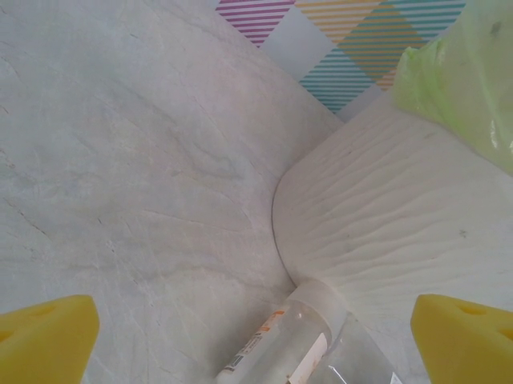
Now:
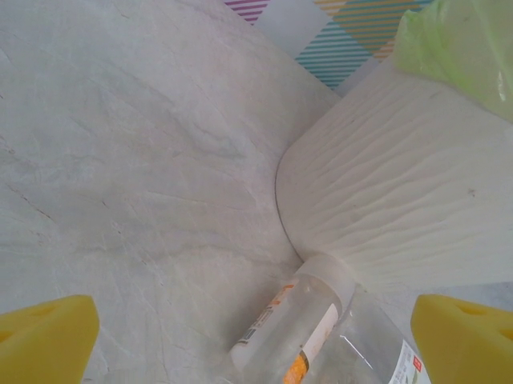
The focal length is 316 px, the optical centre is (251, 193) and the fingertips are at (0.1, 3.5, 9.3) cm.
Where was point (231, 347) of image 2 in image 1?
[218, 373]
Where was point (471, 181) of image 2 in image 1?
[463, 222]
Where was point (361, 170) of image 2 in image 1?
[357, 201]
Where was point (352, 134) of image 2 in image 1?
[349, 165]
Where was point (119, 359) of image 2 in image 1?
[102, 381]
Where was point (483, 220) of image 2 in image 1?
[474, 261]
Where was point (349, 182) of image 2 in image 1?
[345, 212]
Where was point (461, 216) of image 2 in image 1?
[452, 255]
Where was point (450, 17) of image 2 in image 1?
[448, 60]
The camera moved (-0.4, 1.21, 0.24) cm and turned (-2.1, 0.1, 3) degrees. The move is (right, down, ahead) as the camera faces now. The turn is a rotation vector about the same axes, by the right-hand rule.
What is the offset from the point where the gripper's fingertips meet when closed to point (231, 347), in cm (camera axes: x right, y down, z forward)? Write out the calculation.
Match in image 1: (218, 373)
Lens distortion: small, but the point shifts too little to triangulate reliably
Depth: about 27.4 cm
Right of the camera: about -1.8 cm
Down from the camera: about 13.6 cm
Offset = (right, down, depth) - fingertips = (-1.8, 13.6, 27.4) - (0.1, 3.5, 9.3) = (-1.9, 10.1, 18.1) cm
Is that point where the fingertips would close? no
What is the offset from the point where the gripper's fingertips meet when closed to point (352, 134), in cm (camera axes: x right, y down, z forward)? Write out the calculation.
Match in image 1: (349, 165)
Lens distortion: small
With the camera's turn undone = (349, 165) rotated by (2.1, -0.1, -3) degrees = (347, 148)
Shift in y = 148 - 134 = 14 px
Pixels from centre = 148 - 193 = -45 px
Depth = (focal length * move down - pixels from centre * move ahead) / shift = (316 * 1.21 - (-45) * 0.24) / 14 = (382.36 - (-10.8)) / 14 = 393.16 / 14 = 28.1 cm
Right of the camera = (x - centre x) * depth / focal length = (352 - 251) * 28.1 / 316 = 9.0 cm
Down from the camera = (y - centre y) * depth / focal length = (134 - 193) * 28.1 / 316 = -5.2 cm
Offset = (right, down, depth) - fingertips = (9.0, -5.2, 28.1) - (0.1, 3.5, 9.3) = (8.9, -8.7, 18.8) cm
Is that point where the fingertips would close? no
